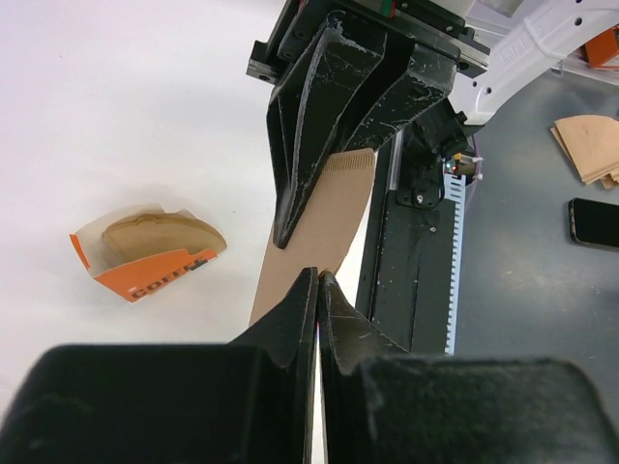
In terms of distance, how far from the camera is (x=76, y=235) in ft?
1.25

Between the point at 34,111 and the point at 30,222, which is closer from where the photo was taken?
the point at 30,222

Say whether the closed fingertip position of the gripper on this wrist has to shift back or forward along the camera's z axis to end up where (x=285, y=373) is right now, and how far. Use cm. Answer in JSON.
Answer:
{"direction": "back", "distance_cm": 10.5}

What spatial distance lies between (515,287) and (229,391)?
0.66 m

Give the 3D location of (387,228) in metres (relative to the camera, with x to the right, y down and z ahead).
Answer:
(0.113, -0.006, 0.586)

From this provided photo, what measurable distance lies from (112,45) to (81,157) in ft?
0.64

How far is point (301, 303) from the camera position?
106 mm

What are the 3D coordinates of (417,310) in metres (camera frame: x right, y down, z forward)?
(0.153, 0.116, 0.559)

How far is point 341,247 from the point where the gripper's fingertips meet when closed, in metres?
0.02

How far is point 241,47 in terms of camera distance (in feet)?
2.07

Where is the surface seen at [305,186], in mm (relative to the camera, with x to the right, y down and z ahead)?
(-4, -22, 182)

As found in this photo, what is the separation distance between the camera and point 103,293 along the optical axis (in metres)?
0.50

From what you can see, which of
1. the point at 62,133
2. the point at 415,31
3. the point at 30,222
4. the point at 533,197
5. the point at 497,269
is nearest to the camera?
the point at 415,31

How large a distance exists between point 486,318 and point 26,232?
666mm

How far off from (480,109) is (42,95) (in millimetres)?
615

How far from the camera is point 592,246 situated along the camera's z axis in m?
0.64

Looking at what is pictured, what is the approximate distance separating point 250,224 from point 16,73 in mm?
412

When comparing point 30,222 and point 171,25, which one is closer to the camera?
point 30,222

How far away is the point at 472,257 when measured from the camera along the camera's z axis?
0.60 metres

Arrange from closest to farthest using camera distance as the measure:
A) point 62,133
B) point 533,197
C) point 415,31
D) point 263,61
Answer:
1. point 415,31
2. point 263,61
3. point 62,133
4. point 533,197

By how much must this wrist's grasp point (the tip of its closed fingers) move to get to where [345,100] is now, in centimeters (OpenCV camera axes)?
(1.1, -7.2, 0.0)

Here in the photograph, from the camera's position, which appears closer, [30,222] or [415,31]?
[415,31]

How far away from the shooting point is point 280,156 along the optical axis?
214 mm

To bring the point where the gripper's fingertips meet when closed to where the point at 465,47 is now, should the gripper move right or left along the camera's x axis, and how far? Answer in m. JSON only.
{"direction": "right", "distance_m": 0.058}

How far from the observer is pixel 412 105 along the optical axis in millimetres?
150

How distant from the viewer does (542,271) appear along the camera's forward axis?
0.61 metres

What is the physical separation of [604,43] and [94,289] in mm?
971
